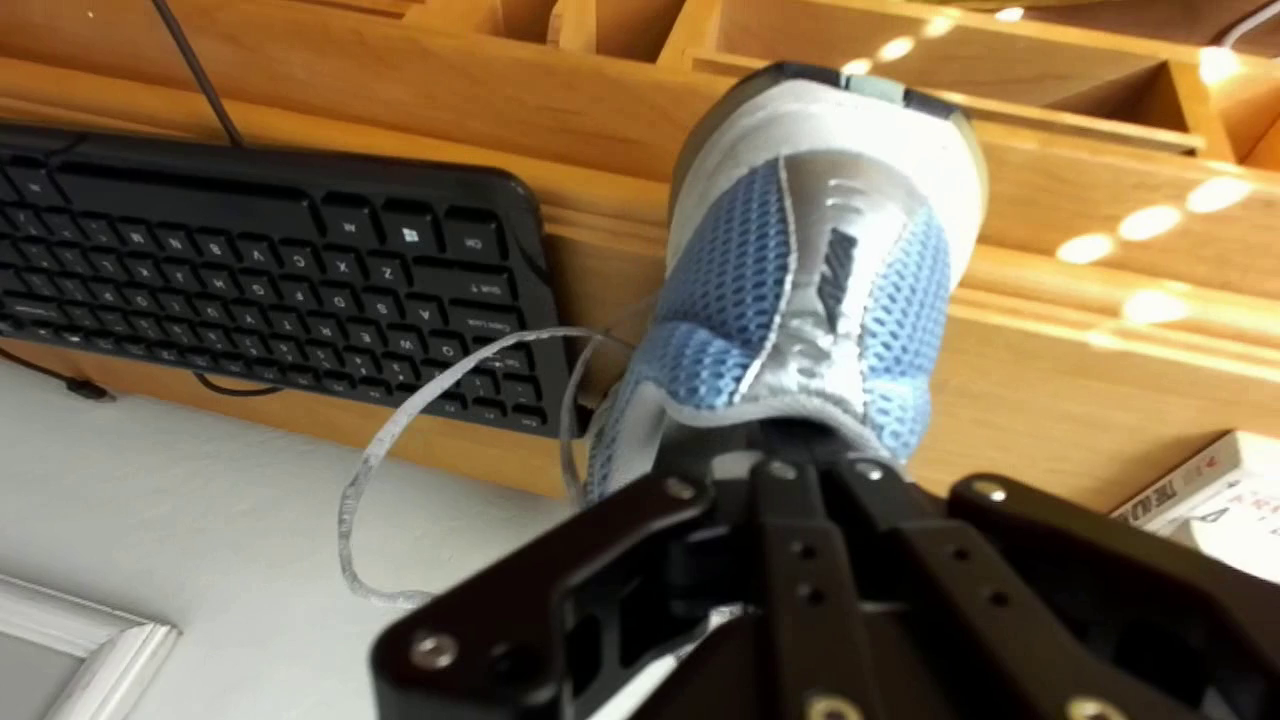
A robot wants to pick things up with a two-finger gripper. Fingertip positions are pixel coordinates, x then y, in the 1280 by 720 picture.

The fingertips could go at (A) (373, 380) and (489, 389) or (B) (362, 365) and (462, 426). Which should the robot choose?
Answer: B

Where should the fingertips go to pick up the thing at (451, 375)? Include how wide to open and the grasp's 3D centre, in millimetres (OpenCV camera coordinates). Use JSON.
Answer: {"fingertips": [[395, 364], [452, 404]], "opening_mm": 29, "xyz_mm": [-93, 9, 310]}

